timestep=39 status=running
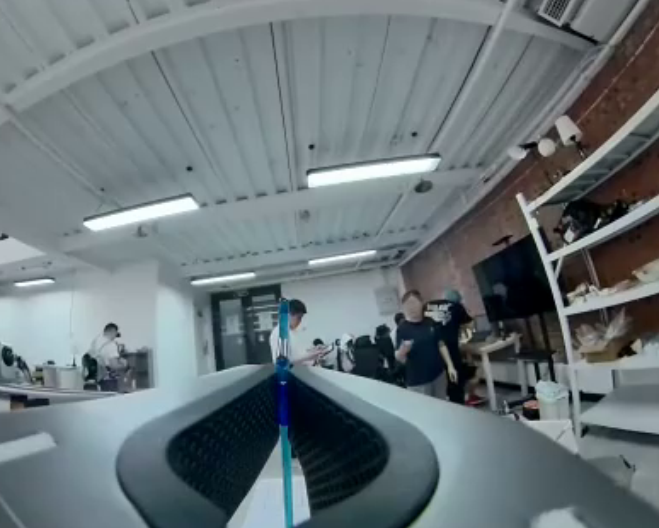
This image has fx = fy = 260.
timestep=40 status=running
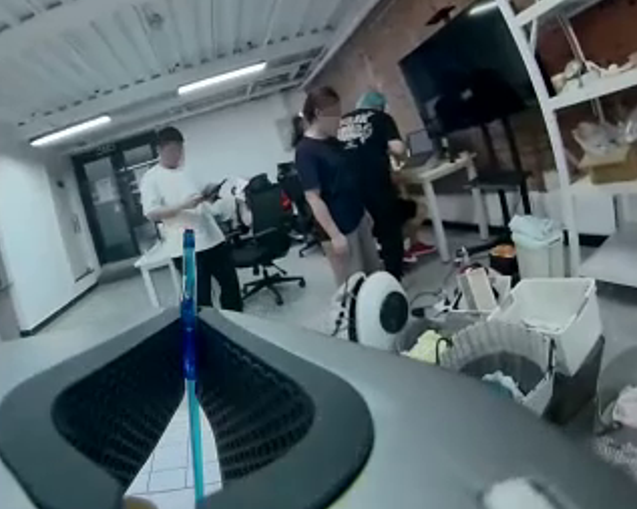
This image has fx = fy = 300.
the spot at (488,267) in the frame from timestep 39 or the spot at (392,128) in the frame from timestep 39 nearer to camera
spot at (392,128) in the frame from timestep 39
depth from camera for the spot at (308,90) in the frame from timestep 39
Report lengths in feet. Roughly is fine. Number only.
5
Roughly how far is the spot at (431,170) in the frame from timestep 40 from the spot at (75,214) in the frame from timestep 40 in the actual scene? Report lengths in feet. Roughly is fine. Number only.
16
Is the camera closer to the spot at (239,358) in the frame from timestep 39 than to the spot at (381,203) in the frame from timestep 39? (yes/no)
No.
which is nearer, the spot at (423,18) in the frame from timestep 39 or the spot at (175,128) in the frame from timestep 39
spot at (423,18) in the frame from timestep 39
